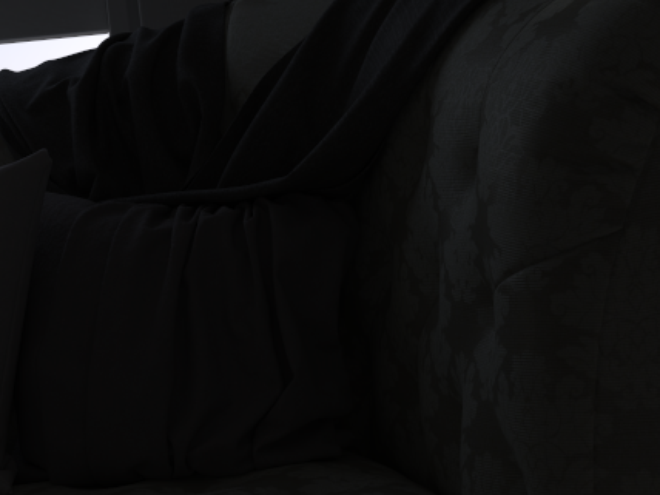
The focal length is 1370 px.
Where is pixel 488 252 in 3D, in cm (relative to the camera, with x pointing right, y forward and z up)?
(15, 134, 0)

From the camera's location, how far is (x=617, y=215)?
4.02 feet

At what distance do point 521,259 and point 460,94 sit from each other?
32cm

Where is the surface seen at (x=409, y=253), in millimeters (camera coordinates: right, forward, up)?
(95, 1647, -7)

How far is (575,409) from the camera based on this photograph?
4.00 feet

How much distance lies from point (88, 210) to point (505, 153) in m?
0.73

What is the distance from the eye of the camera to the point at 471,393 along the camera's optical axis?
4.57 feet

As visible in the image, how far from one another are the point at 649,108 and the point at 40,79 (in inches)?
47.4

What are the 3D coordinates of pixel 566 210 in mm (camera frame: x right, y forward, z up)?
(212, 1237, 33)

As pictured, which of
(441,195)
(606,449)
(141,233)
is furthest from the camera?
(141,233)

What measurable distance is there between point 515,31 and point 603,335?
39 cm

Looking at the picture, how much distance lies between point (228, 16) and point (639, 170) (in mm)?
1022

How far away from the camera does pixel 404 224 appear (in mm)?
1674

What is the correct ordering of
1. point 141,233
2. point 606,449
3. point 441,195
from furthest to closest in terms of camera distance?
point 141,233 > point 441,195 > point 606,449

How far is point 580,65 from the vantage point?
1.24 meters

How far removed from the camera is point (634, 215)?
1224 mm

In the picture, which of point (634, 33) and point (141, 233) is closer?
point (634, 33)

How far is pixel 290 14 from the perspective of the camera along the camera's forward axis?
1974mm

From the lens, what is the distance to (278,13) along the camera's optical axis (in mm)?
1998

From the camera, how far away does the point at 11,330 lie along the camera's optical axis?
1.75 metres

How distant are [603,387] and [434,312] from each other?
0.40m

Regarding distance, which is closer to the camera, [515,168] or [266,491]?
[515,168]

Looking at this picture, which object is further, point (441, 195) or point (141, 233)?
point (141, 233)
